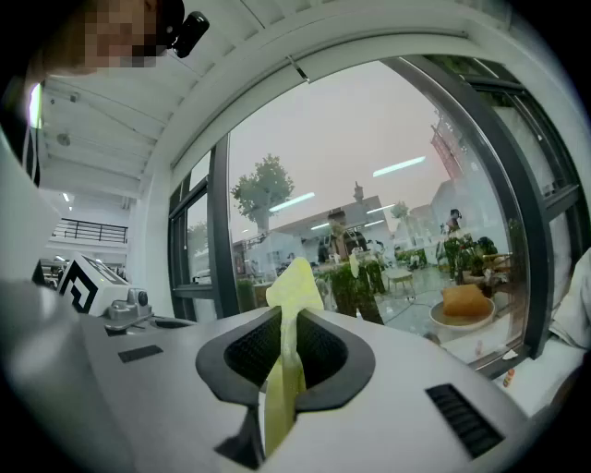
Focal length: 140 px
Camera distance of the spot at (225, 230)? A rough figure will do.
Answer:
Depth: 86 centimetres.
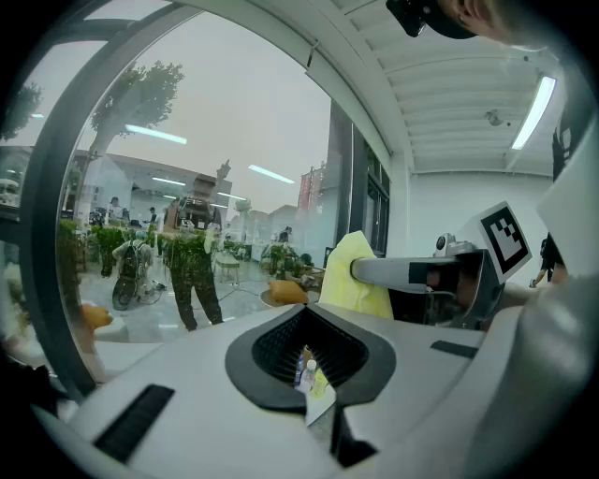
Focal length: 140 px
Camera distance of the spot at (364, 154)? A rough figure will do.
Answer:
Depth: 112 centimetres.
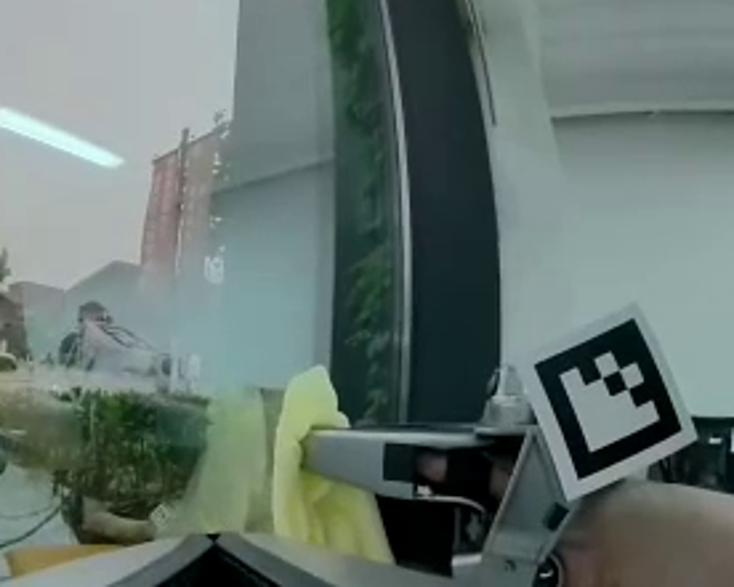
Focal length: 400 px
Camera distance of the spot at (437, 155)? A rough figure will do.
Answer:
Depth: 62 centimetres.
